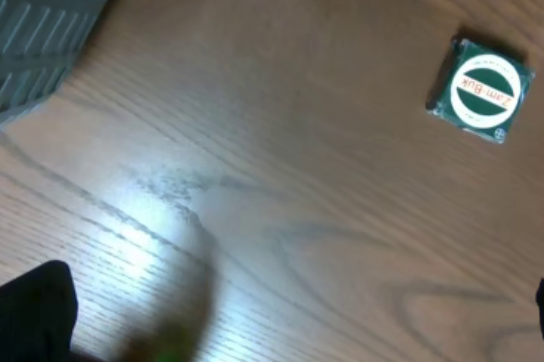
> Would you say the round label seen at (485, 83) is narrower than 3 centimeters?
no
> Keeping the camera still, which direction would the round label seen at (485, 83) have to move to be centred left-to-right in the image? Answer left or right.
left
